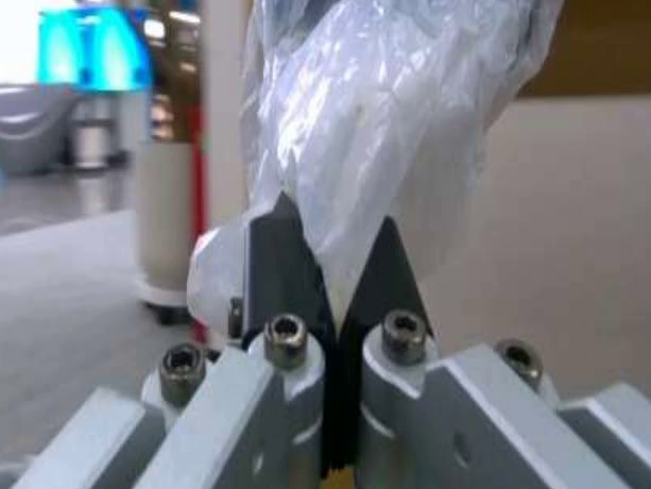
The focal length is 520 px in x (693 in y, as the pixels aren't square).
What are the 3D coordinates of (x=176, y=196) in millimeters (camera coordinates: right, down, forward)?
(-481, -118, 1620)

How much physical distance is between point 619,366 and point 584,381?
2.50 inches

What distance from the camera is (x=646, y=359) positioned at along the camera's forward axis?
1028mm

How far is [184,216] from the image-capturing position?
5.298 feet

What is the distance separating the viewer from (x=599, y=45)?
0.733m

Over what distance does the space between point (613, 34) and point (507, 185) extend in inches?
14.82

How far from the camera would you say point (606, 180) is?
3.311ft

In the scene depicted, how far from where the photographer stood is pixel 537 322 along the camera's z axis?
43.02 inches

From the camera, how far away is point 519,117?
105.0 centimetres

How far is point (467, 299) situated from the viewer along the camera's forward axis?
1146 millimetres

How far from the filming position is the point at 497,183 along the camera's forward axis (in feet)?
3.557

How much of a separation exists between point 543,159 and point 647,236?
19.9cm

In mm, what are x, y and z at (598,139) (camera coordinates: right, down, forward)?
(500, -148, 1005)

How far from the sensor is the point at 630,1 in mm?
711

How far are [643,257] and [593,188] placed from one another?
0.404 ft

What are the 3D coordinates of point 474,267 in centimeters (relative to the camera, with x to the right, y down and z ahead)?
(30.7, 3.3, 112.6)
